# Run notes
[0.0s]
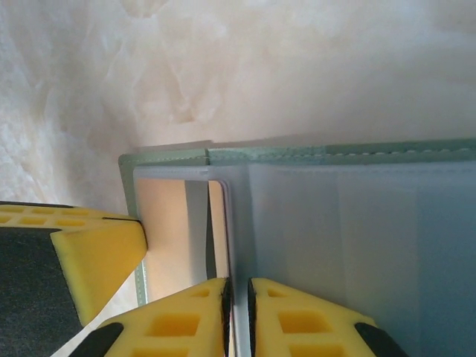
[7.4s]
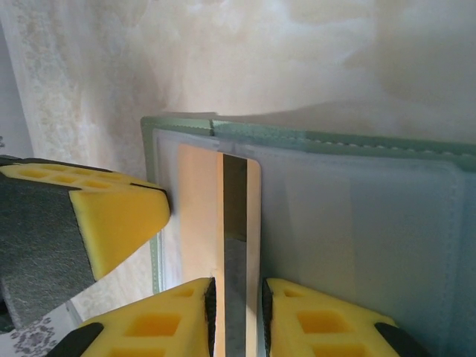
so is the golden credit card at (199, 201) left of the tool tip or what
yes
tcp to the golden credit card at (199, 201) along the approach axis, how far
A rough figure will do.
around 3 cm
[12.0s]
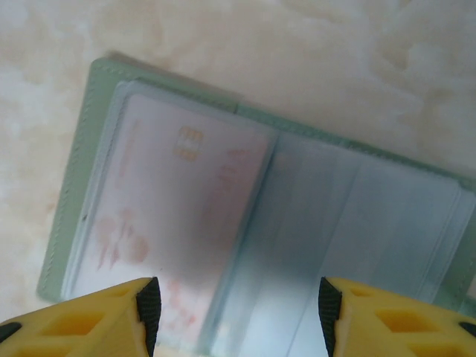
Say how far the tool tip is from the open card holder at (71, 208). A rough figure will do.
around 8 cm
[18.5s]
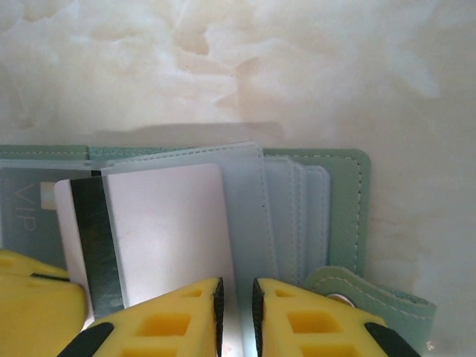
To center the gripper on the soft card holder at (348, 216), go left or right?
right
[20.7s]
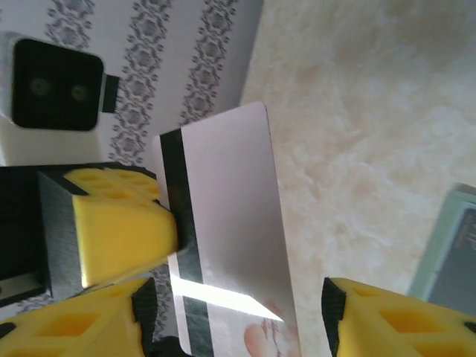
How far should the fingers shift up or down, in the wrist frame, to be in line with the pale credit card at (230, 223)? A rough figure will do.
2 cm up
